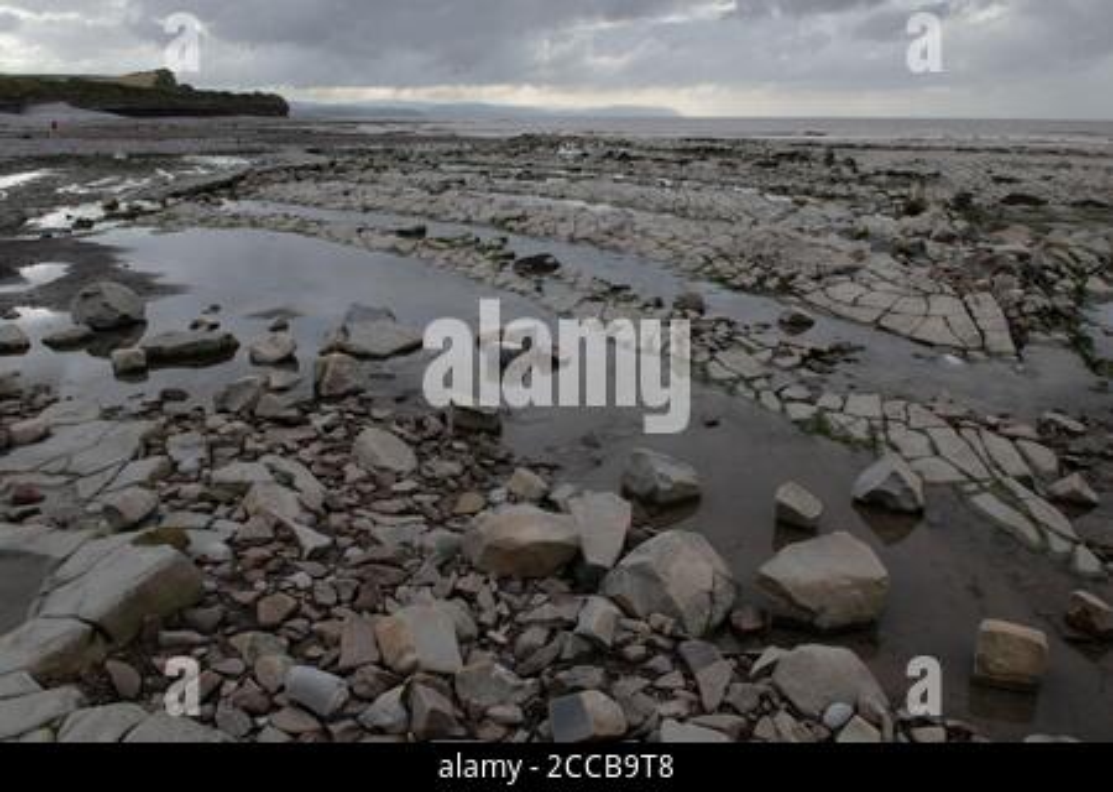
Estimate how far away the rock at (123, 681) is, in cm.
480.5
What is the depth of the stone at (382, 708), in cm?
465.2
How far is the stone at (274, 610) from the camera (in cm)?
560.5
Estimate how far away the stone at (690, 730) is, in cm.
457.4
